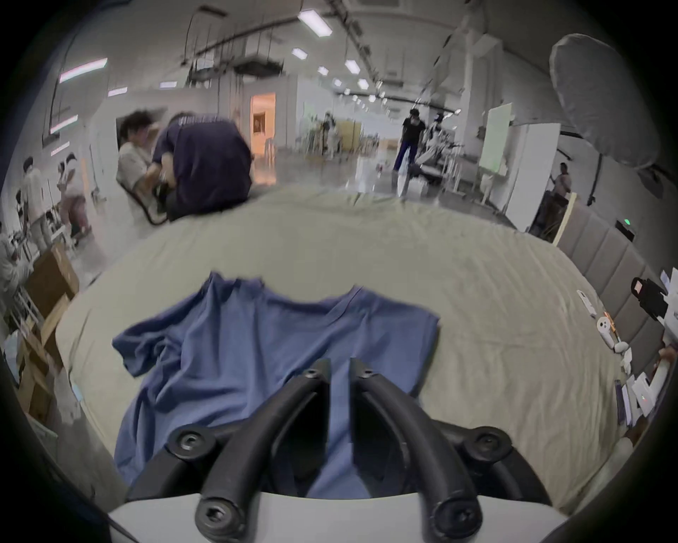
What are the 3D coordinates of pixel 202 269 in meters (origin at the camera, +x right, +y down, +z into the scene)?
(-0.312, -0.008, 0.391)

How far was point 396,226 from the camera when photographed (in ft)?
2.03

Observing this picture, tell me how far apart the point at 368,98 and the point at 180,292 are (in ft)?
23.13

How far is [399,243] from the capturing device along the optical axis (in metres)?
0.53

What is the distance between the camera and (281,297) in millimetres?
335

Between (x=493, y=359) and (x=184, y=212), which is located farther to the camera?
(x=184, y=212)

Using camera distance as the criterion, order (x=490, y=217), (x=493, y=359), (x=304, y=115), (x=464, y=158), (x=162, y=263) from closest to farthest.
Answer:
(x=493, y=359), (x=162, y=263), (x=490, y=217), (x=464, y=158), (x=304, y=115)

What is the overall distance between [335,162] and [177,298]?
505.8cm

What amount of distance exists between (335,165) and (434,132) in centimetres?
229.1

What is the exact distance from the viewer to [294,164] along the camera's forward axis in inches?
168.08

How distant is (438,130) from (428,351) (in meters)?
4.13

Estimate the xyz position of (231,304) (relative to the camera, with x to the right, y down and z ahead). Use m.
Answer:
(-0.186, 0.056, 0.312)

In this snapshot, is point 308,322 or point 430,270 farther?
point 430,270

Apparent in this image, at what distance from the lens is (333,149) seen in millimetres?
5088

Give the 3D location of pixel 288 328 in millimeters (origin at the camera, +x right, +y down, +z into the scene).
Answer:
(-77, 85, 294)

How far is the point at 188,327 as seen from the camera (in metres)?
0.26

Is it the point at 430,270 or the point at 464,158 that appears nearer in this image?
the point at 430,270

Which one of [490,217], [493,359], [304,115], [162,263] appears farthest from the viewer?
[304,115]

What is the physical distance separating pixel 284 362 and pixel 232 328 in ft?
0.34

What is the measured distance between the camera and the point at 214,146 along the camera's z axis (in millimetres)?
580

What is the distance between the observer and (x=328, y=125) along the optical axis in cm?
473.8

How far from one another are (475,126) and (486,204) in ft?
7.99

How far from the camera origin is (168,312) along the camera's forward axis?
10.33 inches
